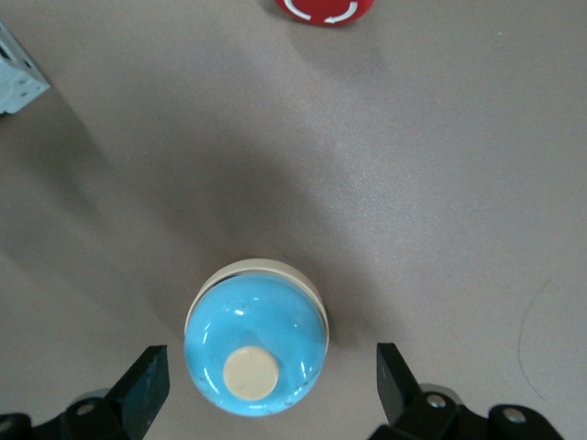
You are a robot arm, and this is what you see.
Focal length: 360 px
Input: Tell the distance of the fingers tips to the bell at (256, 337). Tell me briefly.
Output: My estimate: 4.2 cm.
